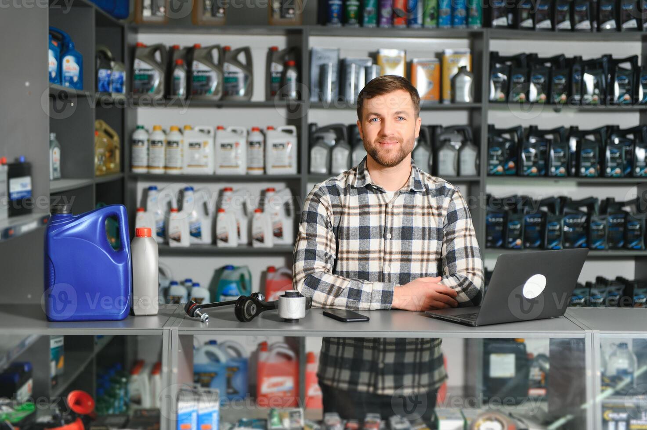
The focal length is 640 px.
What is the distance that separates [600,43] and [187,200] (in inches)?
111

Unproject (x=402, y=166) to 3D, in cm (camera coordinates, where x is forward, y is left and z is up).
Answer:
(209, -26, 16)

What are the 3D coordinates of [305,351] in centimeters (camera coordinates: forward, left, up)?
(130, 4, -28)

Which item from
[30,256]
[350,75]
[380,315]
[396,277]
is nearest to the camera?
[380,315]

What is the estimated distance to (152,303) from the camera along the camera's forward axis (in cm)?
151

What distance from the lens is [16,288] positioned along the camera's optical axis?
8.80ft

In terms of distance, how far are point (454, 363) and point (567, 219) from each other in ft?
9.50

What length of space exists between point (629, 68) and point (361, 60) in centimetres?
172

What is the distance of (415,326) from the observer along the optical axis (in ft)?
4.75

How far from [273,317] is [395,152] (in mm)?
734

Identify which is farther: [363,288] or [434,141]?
[434,141]

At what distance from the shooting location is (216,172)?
391cm

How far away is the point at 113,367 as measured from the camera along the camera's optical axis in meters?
1.25

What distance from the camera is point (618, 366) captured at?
133 centimetres

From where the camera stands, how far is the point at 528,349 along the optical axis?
134cm

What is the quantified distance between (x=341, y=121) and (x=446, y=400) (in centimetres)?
309

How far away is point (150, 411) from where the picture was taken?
3.98 feet

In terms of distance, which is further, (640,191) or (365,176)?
(640,191)

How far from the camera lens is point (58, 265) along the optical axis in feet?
4.72

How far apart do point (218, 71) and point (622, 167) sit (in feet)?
8.27

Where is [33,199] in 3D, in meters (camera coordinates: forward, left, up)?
(2.55, 1.16, 0.06)

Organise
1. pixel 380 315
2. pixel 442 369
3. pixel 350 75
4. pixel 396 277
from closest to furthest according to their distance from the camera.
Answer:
pixel 442 369, pixel 380 315, pixel 396 277, pixel 350 75

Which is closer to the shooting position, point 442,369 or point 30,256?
point 442,369
